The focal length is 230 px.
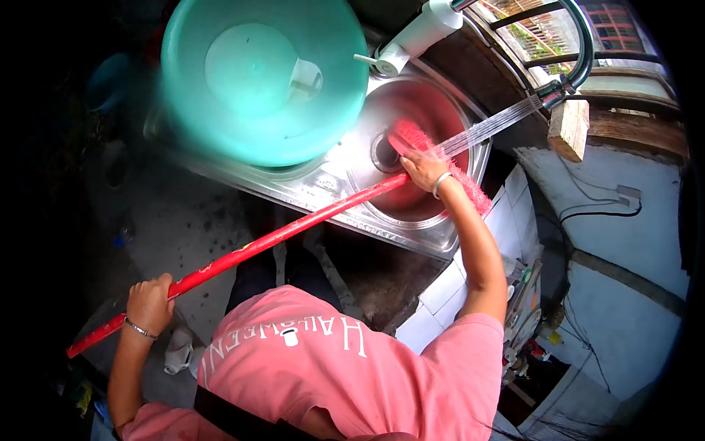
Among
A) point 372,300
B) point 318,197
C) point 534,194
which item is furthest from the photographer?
point 534,194

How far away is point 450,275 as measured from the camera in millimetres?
602

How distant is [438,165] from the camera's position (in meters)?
0.44

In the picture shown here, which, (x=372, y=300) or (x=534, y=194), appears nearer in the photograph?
(x=372, y=300)

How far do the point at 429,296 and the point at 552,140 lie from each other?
20.65 inches

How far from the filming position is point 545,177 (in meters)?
0.60

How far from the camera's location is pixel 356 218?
16.65 inches

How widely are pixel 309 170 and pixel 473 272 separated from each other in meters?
0.33

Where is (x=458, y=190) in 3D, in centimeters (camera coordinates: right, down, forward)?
(19.7, -5.2, 37.8)

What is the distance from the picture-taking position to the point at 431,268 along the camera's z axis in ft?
2.01

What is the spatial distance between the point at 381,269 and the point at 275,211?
664mm

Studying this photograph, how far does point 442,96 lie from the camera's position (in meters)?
0.44

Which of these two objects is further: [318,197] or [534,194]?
[534,194]

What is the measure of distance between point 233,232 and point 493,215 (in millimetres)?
1209

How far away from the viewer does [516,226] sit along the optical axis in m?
0.67

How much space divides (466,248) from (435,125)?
363 millimetres

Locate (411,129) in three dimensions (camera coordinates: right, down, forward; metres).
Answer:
(0.160, -0.233, 0.547)

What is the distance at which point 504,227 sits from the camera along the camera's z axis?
0.66 metres

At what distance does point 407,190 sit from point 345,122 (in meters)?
0.31

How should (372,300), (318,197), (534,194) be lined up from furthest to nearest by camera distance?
(534,194)
(372,300)
(318,197)

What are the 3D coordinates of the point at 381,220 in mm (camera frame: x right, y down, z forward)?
(61, 5, 451)

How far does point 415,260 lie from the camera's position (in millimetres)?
688
